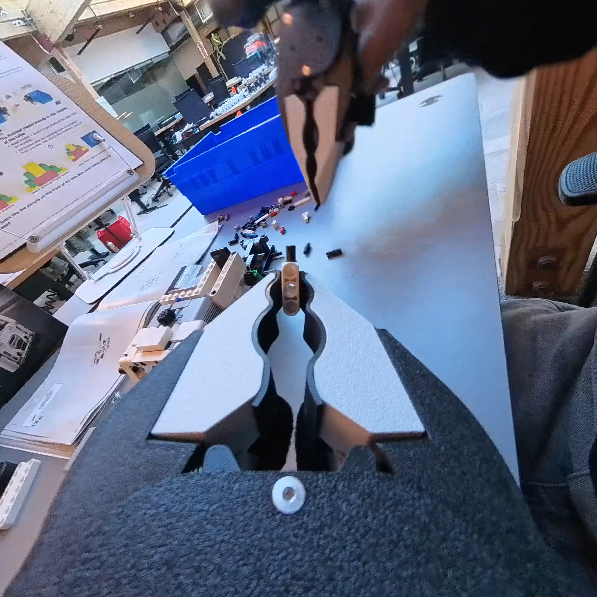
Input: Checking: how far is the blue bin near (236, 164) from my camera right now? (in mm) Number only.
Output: 468
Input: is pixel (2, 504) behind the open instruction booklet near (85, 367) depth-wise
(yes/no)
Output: No.
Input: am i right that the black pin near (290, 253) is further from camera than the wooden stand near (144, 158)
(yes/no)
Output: No.
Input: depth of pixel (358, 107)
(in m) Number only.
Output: 0.25
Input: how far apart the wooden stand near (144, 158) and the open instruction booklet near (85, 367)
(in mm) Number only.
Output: 405
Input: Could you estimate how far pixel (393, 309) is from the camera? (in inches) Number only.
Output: 8
